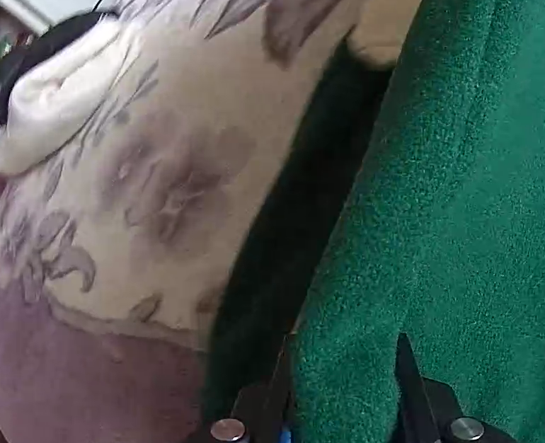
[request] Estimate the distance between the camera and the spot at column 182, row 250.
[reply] 0.400 metres
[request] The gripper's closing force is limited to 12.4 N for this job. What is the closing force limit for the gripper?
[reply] 12.4 N
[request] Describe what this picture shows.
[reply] A gripper is close to a piece of fuzzy green cloth that lies beside a cream and mauve fabric with a floral pattern.
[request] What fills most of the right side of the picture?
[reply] It is a piece of green cloth with a soft, fuzzy surface.
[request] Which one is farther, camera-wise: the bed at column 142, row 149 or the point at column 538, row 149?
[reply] The bed
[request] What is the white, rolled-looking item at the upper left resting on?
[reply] The floral fabric
